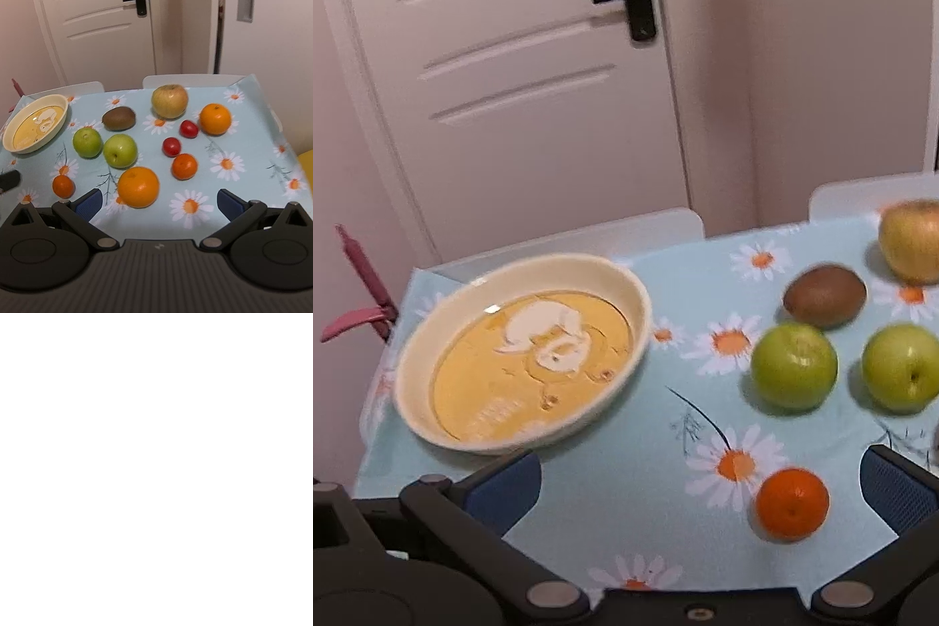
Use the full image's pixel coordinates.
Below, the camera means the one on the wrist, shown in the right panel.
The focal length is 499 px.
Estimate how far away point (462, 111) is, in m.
1.05
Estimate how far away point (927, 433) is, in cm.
27.3
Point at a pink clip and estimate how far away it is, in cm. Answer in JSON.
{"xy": [370, 276], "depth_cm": 48.9}
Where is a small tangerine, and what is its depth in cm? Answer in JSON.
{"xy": [791, 505], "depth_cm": 22.6}
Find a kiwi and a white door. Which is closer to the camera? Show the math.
Kiwi: at (825, 294), depth: about 33.4 cm
White door: at (518, 45), depth: about 97.5 cm
Compare the depths: 33.4 < 97.5
Closer: kiwi
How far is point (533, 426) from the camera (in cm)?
30.6
